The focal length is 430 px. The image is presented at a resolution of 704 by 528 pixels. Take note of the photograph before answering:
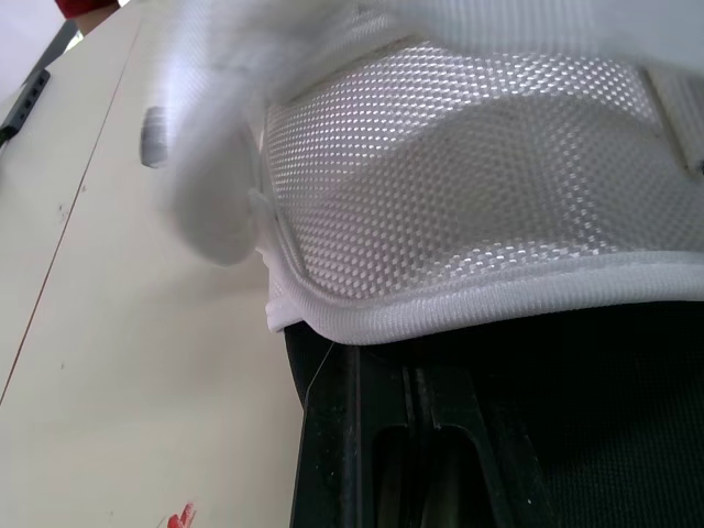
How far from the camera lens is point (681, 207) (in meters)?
0.066

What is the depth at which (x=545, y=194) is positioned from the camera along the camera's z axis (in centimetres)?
6.3

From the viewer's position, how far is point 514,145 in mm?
66

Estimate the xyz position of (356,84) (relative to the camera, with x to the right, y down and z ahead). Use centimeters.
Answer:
(0.1, -3.4, 8.3)

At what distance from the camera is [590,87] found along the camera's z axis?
0.234 ft

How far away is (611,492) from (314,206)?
0.073 metres

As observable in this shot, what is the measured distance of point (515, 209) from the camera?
0.062 metres

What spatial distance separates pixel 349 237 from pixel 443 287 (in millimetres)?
19

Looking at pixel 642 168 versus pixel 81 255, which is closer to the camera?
pixel 642 168

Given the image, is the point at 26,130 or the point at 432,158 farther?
the point at 26,130

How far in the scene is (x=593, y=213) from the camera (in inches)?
2.42

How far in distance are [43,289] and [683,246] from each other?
286 millimetres

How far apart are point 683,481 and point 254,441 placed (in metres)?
0.101

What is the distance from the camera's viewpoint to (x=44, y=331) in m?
0.218

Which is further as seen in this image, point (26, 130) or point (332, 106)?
point (26, 130)

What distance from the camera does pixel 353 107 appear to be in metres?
0.082

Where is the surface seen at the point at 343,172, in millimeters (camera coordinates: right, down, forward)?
(-2, -16, 77)

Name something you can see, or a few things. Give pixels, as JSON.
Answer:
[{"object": "white mesh strap", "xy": [462, 187]}]
